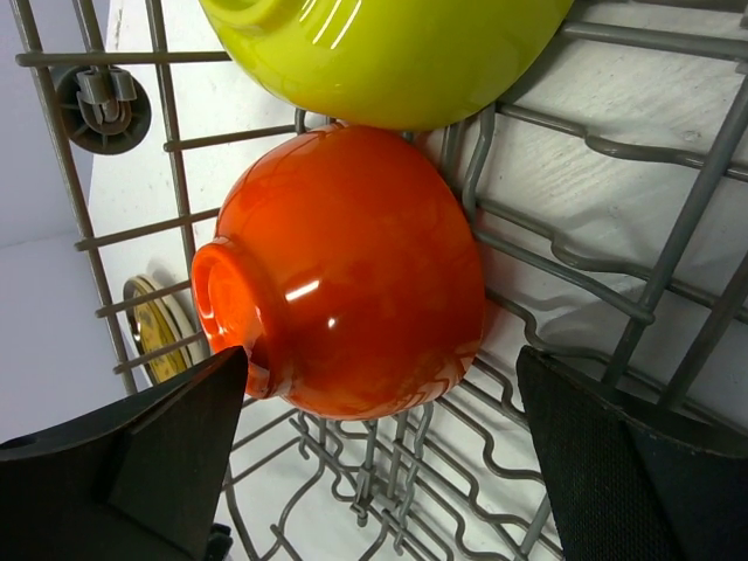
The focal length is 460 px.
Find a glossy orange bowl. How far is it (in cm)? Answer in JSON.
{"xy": [339, 269], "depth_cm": 12.1}
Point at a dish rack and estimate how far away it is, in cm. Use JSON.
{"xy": [427, 499], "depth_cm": 22.5}
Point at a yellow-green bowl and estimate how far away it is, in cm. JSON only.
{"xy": [406, 64], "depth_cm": 9.5}
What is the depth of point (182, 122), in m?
0.288
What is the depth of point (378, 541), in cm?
26.9
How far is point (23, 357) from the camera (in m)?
0.659
